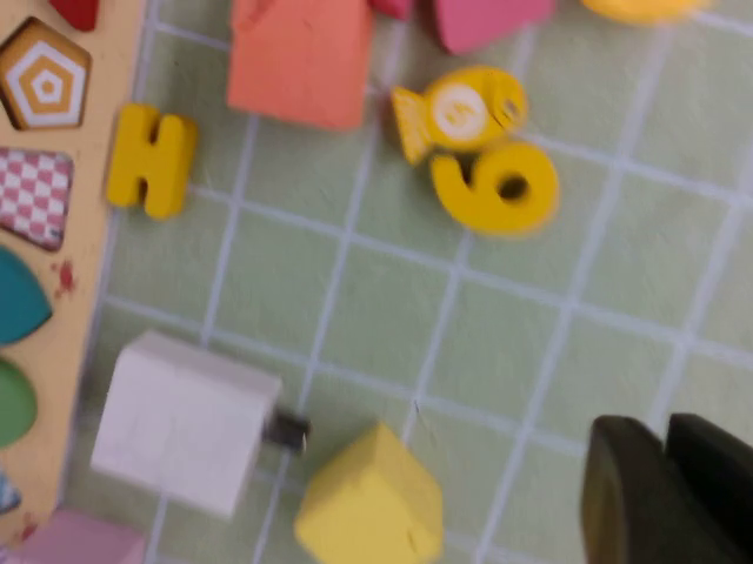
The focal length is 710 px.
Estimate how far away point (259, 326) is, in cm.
25.1
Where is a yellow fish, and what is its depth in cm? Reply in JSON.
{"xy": [459, 111], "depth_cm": 21.8}
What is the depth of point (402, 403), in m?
0.253
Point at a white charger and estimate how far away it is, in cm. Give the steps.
Position in the image: (184, 435)
Endpoints: (175, 498), (227, 359)
Size in pixels = √((227 − 175)² + (498 − 359)²) = 148 px
Actual size ≈ 5.1 cm
Distance = focal length × actual size / size in pixels = 710 × 5.1 / 148 = 24.5 cm
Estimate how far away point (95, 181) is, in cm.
24.3
